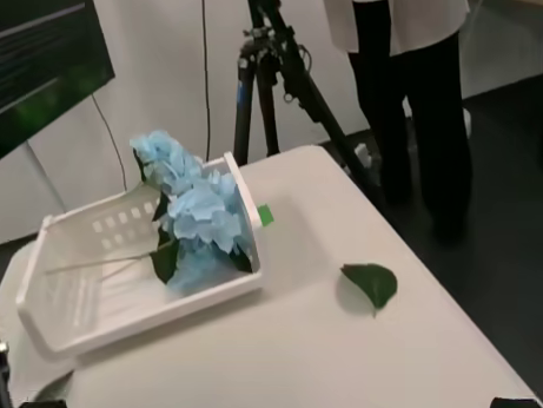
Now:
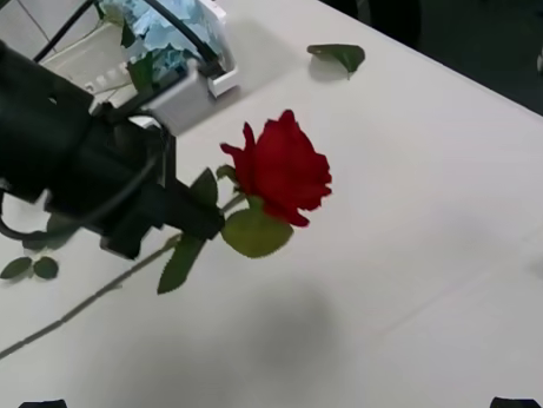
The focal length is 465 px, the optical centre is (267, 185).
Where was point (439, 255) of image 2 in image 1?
out of view
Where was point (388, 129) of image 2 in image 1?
[405, 407]
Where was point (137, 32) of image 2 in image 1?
[170, 213]
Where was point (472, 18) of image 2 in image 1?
[530, 185]
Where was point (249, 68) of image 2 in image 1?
[276, 263]
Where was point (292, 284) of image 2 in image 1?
out of view
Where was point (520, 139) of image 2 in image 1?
out of view
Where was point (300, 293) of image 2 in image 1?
out of view
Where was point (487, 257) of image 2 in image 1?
out of view
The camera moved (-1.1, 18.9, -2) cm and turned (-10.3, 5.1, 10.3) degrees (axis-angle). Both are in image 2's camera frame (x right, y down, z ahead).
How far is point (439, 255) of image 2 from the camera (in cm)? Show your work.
Same point in image 1: out of view, so can't triangulate
Depth ≈ 42.4 cm
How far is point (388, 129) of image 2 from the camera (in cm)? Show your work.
Same point in image 1: (405, 407)
Lens distortion: small
Without the rotation = (405, 407) rotated by (10.3, -5.1, -10.3) degrees = (381, 286)
Parallax in y = 286 - 129 = 157 px
Pixels from centre = 286 - 185 = 101 px
Depth = (focal length * move down - pixels from centre * move ahead) / parallax = (465 * 18.9 - 101 * (-2)) / 157 = (8788.5 - (-202)) / 157 = 8990.5 / 157 = 57.3 cm
